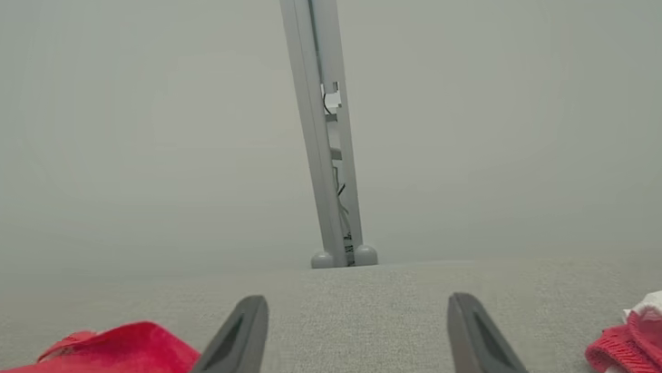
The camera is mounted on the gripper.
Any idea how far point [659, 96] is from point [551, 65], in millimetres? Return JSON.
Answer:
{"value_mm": 159}
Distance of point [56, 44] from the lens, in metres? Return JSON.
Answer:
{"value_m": 0.680}
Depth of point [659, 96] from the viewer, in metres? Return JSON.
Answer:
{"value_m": 0.622}
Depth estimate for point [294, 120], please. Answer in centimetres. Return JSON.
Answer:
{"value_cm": 68.5}
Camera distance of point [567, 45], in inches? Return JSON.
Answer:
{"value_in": 24.3}
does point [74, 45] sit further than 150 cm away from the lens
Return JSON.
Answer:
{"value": false}
